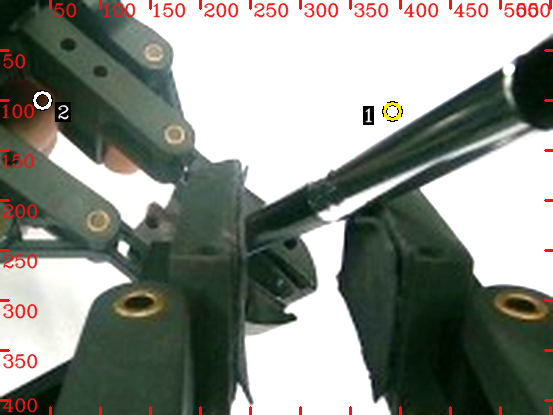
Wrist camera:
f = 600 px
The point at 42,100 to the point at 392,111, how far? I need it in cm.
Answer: roughly 18.7 cm
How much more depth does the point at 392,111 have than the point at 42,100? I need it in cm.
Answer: roughly 13.9 cm
